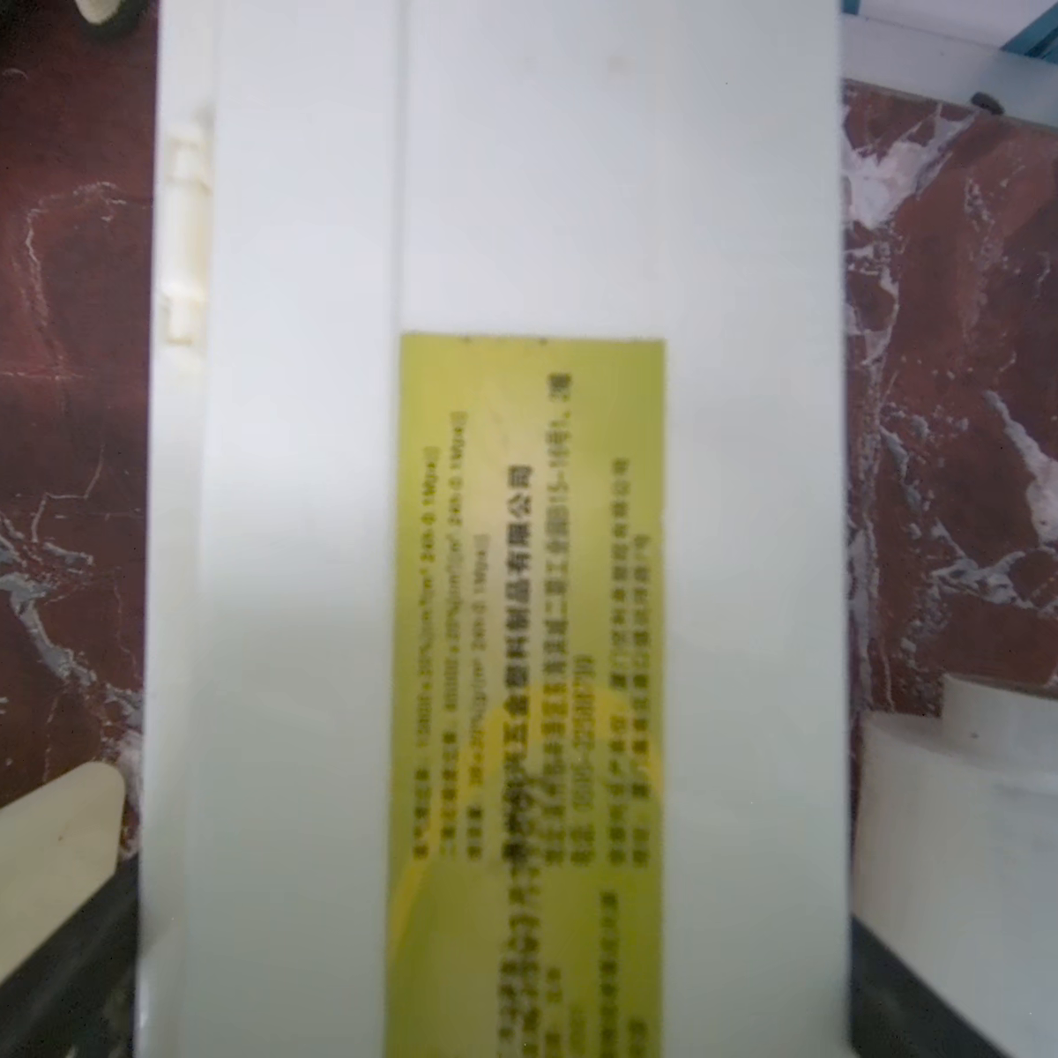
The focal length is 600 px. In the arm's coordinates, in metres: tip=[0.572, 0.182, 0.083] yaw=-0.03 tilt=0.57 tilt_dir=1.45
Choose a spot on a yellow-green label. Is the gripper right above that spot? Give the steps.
Yellow-green label: pixel (523, 957)
Spot straight below the gripper: (457, 860)
Offset right in the picture ≈ 0.005 m
Offset up in the picture ≈ 0.003 m
Picture right, in the arm's axes = (cos(yaw), sin(yaw)) = (cos(-0.03), sin(-0.03)) = (1.000, -0.030)
Picture up, in the arm's axes = (-sin(yaw), cos(yaw)) = (0.030, 1.000)
Move = offset right × picture right + offset up × picture up = 0.005 × (1.000, -0.030) + 0.003 × (0.030, 1.000) = (0.005, 0.003) m
Target = tip + move = (0.572, 0.182) + (0.005, 0.003) = (0.577, 0.185) m
Distance to move = √(0.005² + 0.003²) = 0.006 m
Lined up (within 0.02 m)? 0.006 < 0.02, so yes
